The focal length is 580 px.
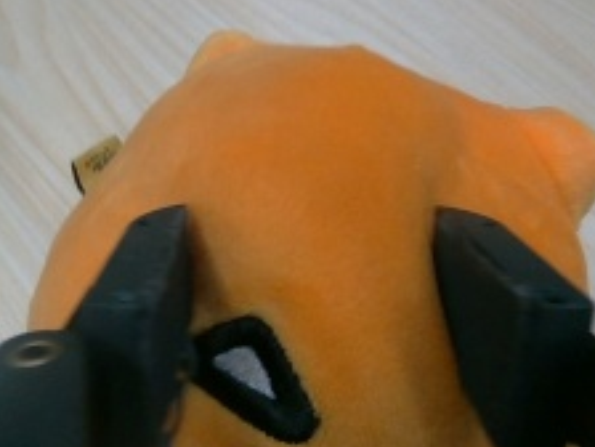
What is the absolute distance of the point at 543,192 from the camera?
122mm

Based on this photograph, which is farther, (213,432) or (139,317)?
(213,432)

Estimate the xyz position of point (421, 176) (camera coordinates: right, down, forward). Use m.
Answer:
(0.021, -0.008, 0.102)

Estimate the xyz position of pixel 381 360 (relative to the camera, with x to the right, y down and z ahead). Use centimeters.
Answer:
(1.2, 2.0, 8.6)

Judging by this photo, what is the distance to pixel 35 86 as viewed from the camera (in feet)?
0.756

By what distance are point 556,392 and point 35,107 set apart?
217 mm

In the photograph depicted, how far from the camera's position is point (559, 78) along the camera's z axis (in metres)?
0.240

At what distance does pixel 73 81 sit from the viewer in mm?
232

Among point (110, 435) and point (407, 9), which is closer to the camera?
point (110, 435)

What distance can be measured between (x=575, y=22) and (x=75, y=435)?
266 millimetres

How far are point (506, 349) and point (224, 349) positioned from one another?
0.040m

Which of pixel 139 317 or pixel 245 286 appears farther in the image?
pixel 245 286

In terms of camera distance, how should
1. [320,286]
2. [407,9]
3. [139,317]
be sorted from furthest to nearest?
[407,9]
[320,286]
[139,317]

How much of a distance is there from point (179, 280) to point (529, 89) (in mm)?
200

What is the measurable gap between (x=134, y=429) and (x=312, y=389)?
0.091ft

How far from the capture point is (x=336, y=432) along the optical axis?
0.084m

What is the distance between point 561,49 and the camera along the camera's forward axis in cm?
24.7

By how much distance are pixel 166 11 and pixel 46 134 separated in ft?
0.250

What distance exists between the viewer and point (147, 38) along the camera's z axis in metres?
0.242

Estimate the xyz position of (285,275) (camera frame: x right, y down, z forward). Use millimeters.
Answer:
(-2, 8, 88)

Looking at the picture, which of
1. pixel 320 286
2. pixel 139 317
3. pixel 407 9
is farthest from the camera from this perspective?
pixel 407 9

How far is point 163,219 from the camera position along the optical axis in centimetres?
9.2

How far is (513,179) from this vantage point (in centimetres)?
12.0
